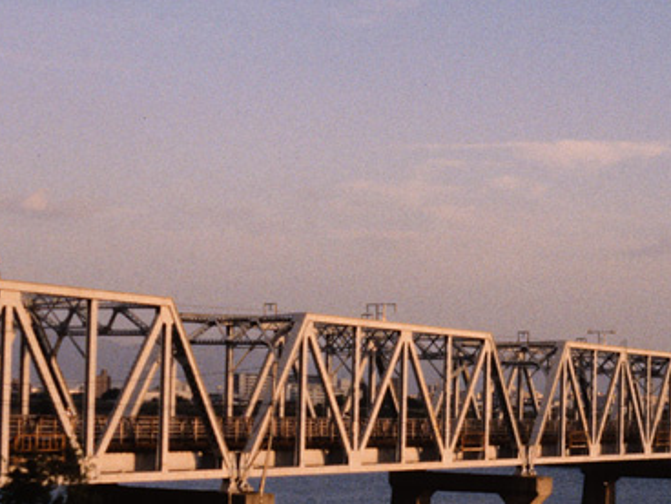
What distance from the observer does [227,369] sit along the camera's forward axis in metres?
76.1

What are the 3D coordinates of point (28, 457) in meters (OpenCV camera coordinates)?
(-6.84, 4.60, 37.15)

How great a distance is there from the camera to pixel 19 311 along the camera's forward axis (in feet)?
174

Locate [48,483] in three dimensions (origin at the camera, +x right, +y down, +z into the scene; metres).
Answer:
(-6.24, 5.04, 36.19)

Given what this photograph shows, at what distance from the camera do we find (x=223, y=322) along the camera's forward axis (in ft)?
239

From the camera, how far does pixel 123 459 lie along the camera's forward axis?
62.6 metres

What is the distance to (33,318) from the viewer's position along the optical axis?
2178 inches

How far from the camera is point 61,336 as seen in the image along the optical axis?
194 feet

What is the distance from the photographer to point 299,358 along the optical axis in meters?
73.6

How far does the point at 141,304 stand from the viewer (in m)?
61.8

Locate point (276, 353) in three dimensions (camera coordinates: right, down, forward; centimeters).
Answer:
(-256, 444, 7189)

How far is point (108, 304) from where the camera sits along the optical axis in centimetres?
6000
